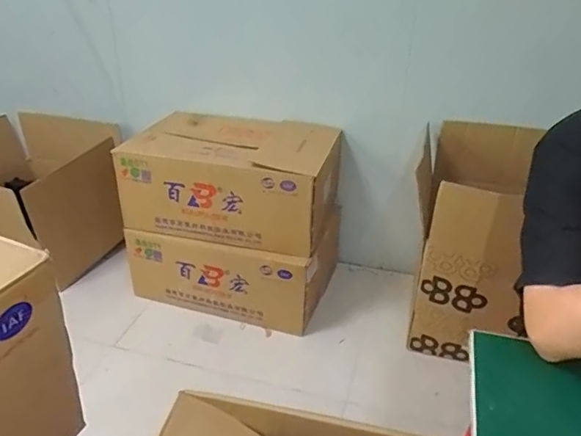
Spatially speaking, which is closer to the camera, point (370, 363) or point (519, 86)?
point (370, 363)

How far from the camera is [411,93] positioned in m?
1.730

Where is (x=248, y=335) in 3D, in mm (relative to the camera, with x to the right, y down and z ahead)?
(-140, 389, 1652)

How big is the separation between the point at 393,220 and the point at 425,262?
57.8 centimetres

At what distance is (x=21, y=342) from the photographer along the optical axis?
0.556 m

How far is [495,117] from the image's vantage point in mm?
1813

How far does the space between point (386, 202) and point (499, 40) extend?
0.682 m

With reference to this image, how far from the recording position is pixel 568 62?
173.4cm

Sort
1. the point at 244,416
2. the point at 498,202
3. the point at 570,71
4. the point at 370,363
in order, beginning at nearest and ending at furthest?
the point at 244,416 < the point at 498,202 < the point at 370,363 < the point at 570,71

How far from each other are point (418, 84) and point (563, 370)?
1283mm

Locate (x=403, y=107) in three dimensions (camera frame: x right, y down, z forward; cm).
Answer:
(40.2, -39.2, 176.1)

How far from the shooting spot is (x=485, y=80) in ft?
5.732

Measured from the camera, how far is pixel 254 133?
1.817 metres

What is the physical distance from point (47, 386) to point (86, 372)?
990 mm

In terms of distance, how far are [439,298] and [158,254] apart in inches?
37.09

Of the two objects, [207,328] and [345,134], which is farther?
[345,134]

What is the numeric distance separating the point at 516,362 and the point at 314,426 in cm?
60.5

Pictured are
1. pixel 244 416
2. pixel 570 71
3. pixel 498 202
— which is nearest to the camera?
pixel 244 416

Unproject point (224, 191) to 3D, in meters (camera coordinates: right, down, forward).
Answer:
(-0.206, -0.083, 1.541)

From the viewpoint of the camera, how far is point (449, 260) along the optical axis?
137.1 cm

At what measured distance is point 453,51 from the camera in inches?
65.57

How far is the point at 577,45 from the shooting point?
1707mm

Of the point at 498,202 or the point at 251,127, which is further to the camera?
the point at 251,127
